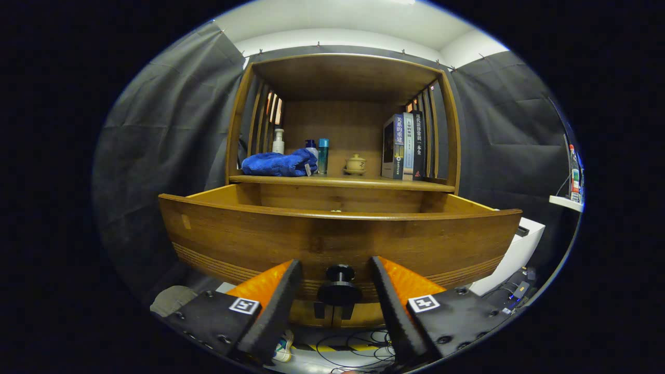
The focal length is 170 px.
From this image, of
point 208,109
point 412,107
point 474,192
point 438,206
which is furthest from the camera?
point 474,192

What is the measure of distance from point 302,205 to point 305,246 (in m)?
0.308

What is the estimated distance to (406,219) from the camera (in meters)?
0.150

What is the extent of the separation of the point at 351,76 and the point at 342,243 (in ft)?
1.923

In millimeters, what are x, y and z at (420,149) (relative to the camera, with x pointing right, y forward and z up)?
(288, 515, 175)

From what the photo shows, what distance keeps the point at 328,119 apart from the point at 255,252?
2.336 feet

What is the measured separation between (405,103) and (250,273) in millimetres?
837

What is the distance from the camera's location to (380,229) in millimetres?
152

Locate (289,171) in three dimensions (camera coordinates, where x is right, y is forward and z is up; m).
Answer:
(-0.112, 0.395, 0.061)

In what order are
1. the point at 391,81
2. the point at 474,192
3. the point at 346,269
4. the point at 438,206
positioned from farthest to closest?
1. the point at 474,192
2. the point at 391,81
3. the point at 438,206
4. the point at 346,269

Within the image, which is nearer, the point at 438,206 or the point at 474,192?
the point at 438,206

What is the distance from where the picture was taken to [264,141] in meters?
0.560

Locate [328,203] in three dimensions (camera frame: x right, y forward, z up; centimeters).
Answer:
(-2.1, 45.5, -3.1)

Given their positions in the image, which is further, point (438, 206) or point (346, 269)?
point (438, 206)

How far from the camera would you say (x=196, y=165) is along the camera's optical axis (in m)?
0.775

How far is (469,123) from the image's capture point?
1.080 m

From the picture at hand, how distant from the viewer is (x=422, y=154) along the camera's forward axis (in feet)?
1.696

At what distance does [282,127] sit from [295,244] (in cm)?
73.0

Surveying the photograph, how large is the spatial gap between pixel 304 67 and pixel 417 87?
0.399m

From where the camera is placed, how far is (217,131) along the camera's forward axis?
0.934m

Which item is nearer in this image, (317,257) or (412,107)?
(317,257)

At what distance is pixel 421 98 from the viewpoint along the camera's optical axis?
48.6cm

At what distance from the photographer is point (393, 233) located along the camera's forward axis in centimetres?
15.3
